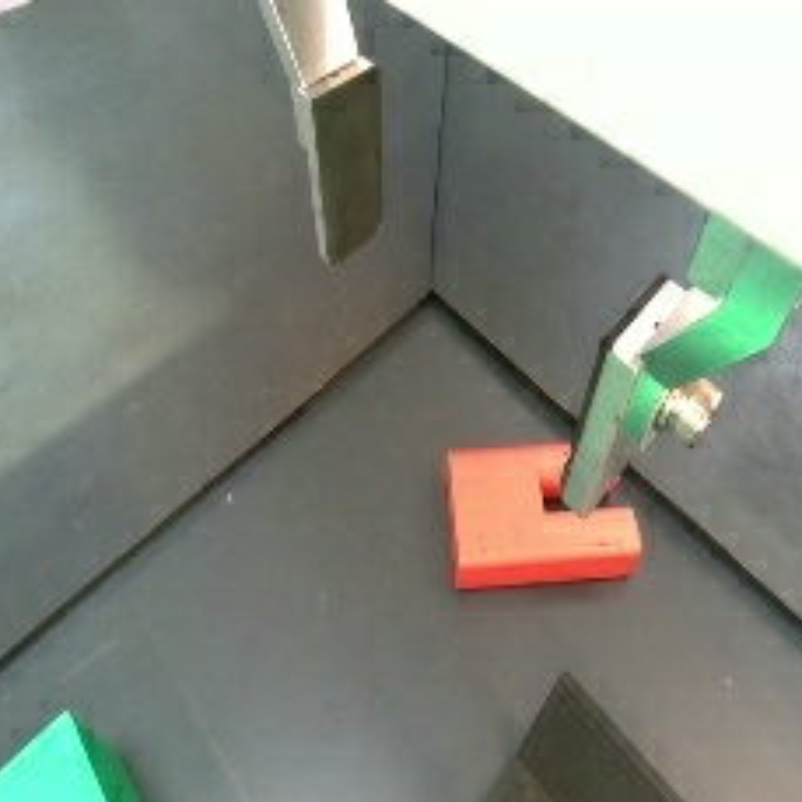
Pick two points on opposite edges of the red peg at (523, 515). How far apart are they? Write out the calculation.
Physical size: about 9.9 cm
Edge pixels: (448, 521), (627, 507)
Size in the image = sqrt((627 - 448)^2 + (521 - 507)^2) = 180 px
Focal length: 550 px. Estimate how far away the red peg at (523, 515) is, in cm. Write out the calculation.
Distance = focal length * physical size / size in the image = 550 * 9.9 / 180 = 30.2 cm
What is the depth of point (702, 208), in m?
0.319
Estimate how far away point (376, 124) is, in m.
0.159
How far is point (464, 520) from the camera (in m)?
0.301
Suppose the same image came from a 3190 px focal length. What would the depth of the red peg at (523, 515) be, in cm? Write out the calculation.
Distance = focal length * physical size / size in the image = 3190 * 9.9 / 180 = 175.4 cm
